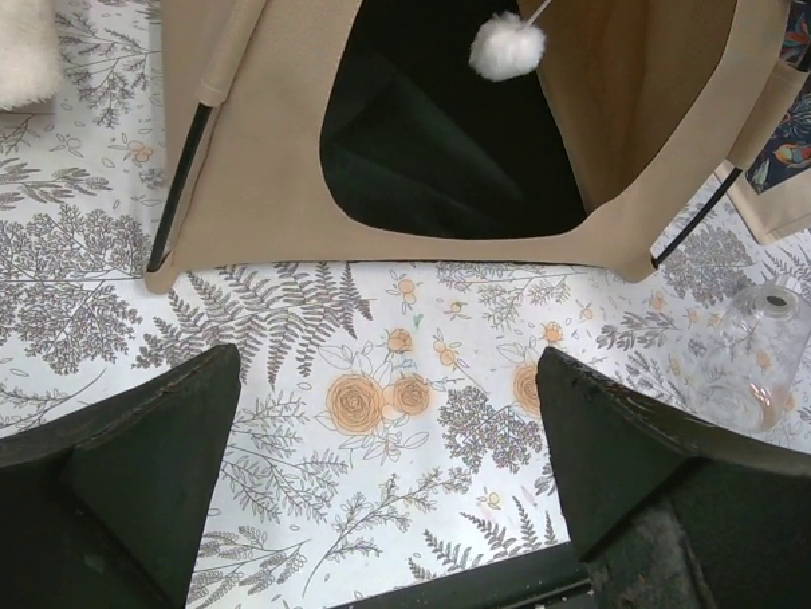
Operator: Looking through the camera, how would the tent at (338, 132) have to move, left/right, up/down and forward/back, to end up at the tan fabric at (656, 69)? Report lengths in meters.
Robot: right by 0.239 m, then up by 0.036 m, then back by 0.038 m
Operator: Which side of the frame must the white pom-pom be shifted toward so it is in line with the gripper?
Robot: left
